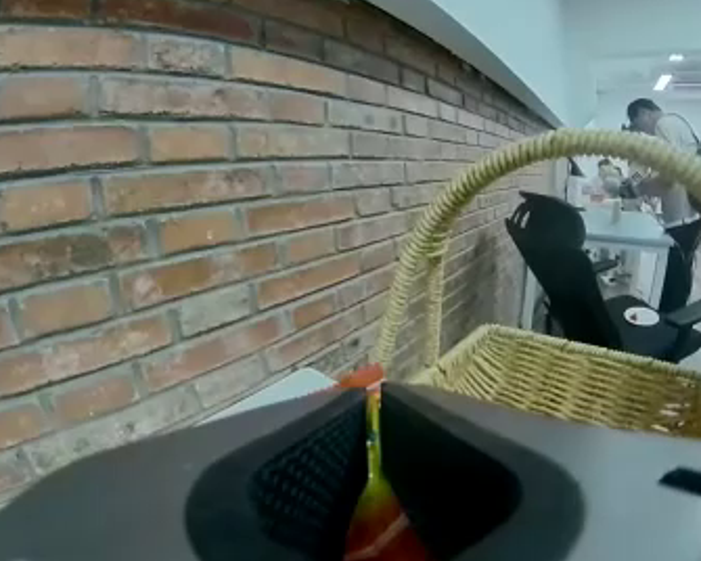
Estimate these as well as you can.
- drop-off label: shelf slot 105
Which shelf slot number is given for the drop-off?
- 105
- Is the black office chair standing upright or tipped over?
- Standing upright
- What's the front-to-back distance from the point at (80, 296) to the point at (448, 325), relative to the camera?
- 712 mm
- Find the distance between the wicker basket at (572, 377) and the camera.
- 176 mm
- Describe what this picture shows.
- A dark gripper holds a shiny red and yellow packet near a wicker basket beside a brick wall, with a black office chair and a person in the background.
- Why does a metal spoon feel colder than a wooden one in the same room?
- Metal carries heat away from your hand faster than wood does.
